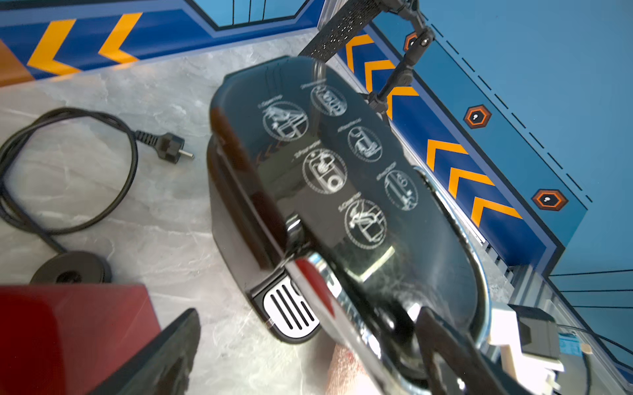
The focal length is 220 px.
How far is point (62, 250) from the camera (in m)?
0.245
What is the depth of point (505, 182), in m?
0.462
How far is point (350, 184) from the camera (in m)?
0.115
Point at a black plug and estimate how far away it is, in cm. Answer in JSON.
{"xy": [168, 144], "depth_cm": 30.4}
